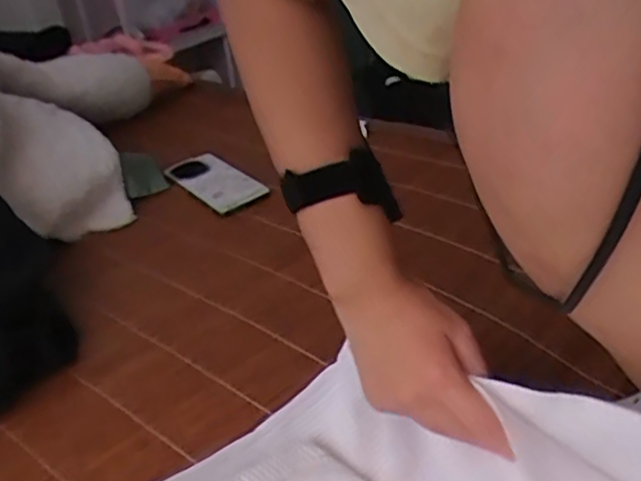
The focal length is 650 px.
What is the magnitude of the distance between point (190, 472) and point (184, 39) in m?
1.140

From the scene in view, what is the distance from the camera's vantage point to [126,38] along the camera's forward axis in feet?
4.165

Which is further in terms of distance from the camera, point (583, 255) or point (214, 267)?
point (214, 267)

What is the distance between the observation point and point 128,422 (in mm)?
525

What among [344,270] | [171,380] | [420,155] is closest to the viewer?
[344,270]

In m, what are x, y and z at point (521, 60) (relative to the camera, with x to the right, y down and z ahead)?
(0.065, -0.058, 0.209)

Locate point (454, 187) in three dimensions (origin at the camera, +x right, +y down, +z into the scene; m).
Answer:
(0.169, -0.067, 0.821)

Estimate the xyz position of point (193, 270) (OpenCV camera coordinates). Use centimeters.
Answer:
(-13.6, 3.2, 69.7)

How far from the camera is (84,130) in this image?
0.790 m

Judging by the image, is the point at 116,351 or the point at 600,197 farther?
the point at 116,351

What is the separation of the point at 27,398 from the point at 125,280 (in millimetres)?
168

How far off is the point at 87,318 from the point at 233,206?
0.766 feet

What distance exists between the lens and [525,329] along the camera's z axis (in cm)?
59.1

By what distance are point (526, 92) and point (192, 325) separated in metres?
0.473

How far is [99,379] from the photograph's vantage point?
567 millimetres

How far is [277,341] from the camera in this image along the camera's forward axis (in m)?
0.599

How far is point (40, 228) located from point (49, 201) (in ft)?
0.107

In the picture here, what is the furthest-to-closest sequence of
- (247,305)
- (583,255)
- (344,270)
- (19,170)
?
(19,170) → (247,305) → (344,270) → (583,255)

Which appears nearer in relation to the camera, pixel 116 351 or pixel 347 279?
pixel 347 279

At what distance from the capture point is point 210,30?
153.1cm

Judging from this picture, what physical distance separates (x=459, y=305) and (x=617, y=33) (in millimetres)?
454

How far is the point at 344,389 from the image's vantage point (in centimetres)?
51.1

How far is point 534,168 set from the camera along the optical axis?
0.738 feet
